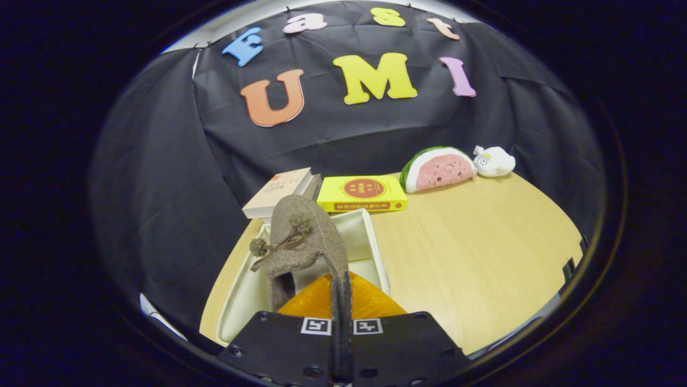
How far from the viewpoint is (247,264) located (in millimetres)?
204

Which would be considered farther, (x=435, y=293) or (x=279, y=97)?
(x=279, y=97)

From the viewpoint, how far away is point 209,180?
2.252ft

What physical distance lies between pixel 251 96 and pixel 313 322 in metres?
0.981

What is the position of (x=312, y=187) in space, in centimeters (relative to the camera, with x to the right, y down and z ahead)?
(-12.7, -3.7, 59.1)

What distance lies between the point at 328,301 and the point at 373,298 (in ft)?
0.102

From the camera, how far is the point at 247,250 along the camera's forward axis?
17.61 inches

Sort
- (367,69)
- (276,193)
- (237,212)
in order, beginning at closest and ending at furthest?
(276,193) < (367,69) < (237,212)

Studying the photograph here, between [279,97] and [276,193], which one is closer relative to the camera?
[276,193]

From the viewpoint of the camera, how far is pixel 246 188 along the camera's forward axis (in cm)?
86.3

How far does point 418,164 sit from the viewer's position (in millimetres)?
535

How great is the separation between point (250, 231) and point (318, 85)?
2.528ft

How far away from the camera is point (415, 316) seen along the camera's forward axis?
0.064 meters

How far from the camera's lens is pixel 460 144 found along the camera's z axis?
0.764 m

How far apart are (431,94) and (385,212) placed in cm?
71.0

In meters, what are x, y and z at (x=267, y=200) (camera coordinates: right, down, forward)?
(-0.241, 0.012, 0.472)

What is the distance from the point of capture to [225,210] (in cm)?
78.2

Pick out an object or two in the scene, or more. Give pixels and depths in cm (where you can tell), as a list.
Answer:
- open white storage box (374, 252)
- yellow book (362, 193): 51.8 cm
- watermelon-slice plush (437, 169): 51.4 cm
- grey-brown felt shoe (314, 244)
- small white plush (494, 161): 48.1 cm
- wooden table (472, 252): 29.5 cm
